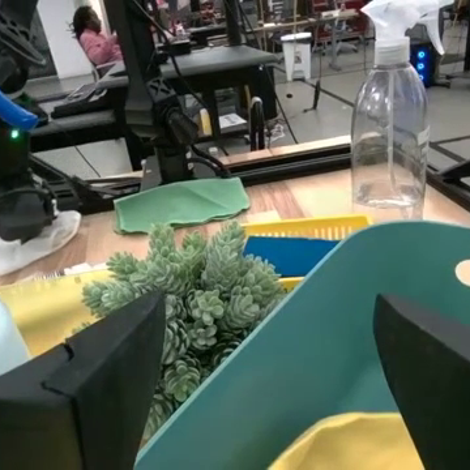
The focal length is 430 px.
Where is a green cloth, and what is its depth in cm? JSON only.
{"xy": [188, 203], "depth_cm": 64.5}
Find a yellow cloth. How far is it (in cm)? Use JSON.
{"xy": [354, 441], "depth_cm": 21.6}
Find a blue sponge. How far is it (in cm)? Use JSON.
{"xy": [293, 253], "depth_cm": 40.3}
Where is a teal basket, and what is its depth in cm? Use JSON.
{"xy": [299, 376], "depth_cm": 24.9}
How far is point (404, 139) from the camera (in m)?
0.429
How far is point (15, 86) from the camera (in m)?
0.459
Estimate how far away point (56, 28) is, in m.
4.976
